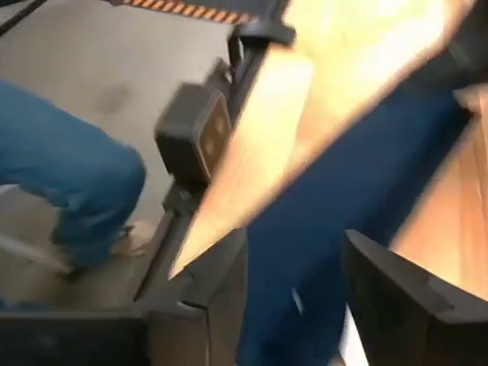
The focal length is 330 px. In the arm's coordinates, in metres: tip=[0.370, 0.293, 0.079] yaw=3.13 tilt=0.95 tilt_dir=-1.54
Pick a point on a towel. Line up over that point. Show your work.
Towel: at (347, 174)
Going straight down, the gripper lands at: (296, 302)
Gap right in the picture ≈ 0.037 m
Gap up in the picture ≈ 0.082 m
Picture right, in the arm's axes = (cos(yaw), sin(yaw)) = (cos(3.13), sin(3.13)) = (-1.000, 0.012)
Picture up, in the arm's axes = (-sin(yaw), cos(yaw)) = (-0.012, -1.000)
Move = gap right × picture right + gap up × picture up = 0.037 × (-1.000, 0.012) + 0.082 × (-0.012, -1.000) = (-0.038, -0.082) m
Target = tip + move = (0.370, 0.293) + (-0.038, -0.082) = (0.332, 0.211) m
Distance to move = √((-0.038)² + (-0.082)²) = 0.090 m
Lined up before the move (within 0.02 m)? 0.090 ≥ 0.02, so no
